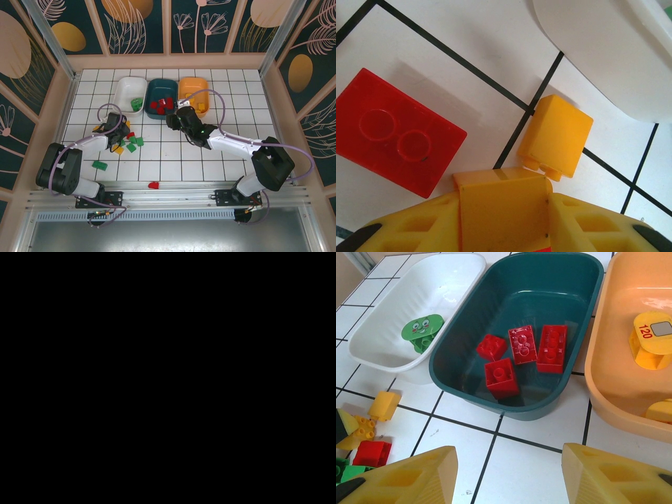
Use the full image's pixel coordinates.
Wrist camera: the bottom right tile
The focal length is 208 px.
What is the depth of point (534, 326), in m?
0.318
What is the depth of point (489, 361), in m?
0.303
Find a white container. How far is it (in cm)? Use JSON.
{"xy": [441, 288], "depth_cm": 41.9}
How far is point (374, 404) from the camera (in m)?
0.304
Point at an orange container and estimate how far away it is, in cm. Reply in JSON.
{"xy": [609, 346], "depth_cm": 26.8}
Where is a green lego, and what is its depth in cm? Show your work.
Pixel: (422, 331)
Edges: (410, 342), (438, 314)
Apparent size = sqrt((438 - 410)^2 + (342 - 314)^2) = 40 px
Actual size ≈ 5.5 cm
Depth = focal length * actual size / apparent size = 208 * 5.5 / 40 = 28.6 cm
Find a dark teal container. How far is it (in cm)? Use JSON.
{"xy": [567, 283], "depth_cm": 31.4}
